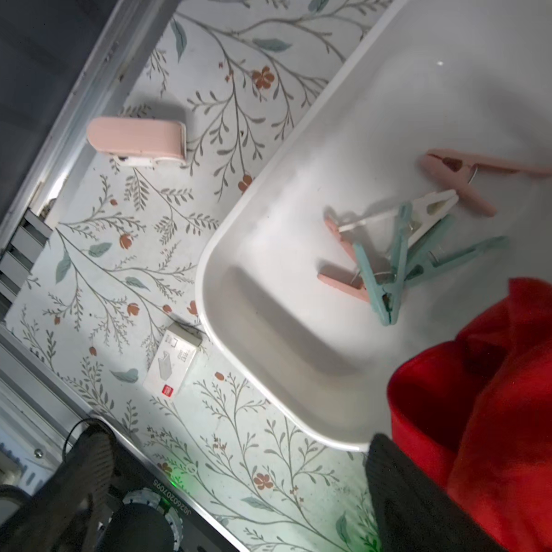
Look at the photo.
**Question:** In gripper-forward terms, how far away is the white tray at pixel (508, 79) from the tips? Tell me briefly.
**Answer:** Approximately 6.2 inches.

**Question:** I need to center on the white tray at pixel (508, 79). Shift left or right? Tell me briefly.
**Answer:** Easy: right.

**Question:** In the gripper's own frame, where vertically is the white tray at pixel (508, 79) compared with the gripper's line of pointing? Tell me briefly.
**Answer:** Around 4.1 inches up, I think.

